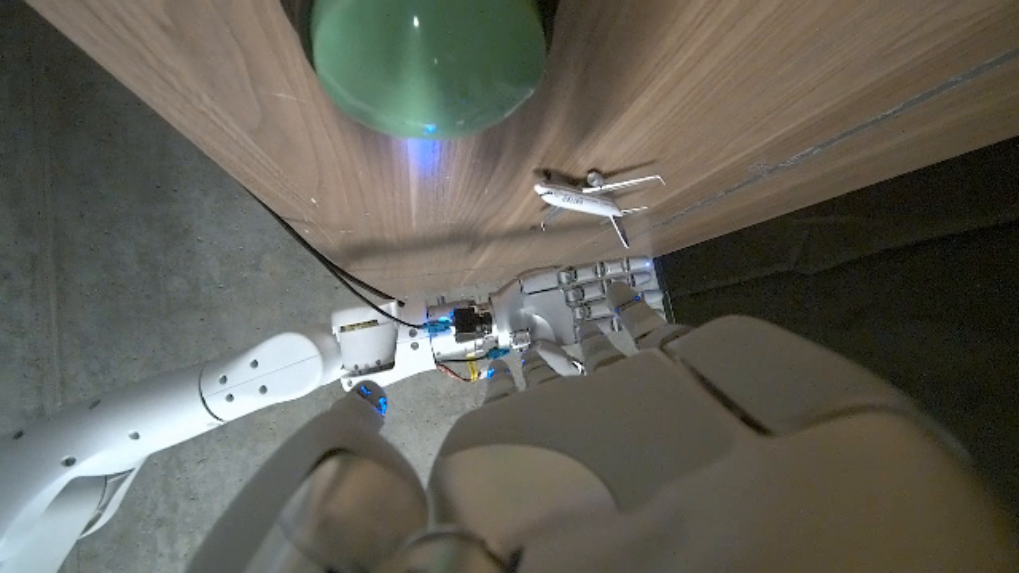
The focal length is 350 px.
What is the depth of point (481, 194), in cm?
30.9
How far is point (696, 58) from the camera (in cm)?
17.3
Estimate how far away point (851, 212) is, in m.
0.517
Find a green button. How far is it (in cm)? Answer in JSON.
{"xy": [430, 66], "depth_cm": 10.0}
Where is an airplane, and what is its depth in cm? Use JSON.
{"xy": [570, 196], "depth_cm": 28.9}
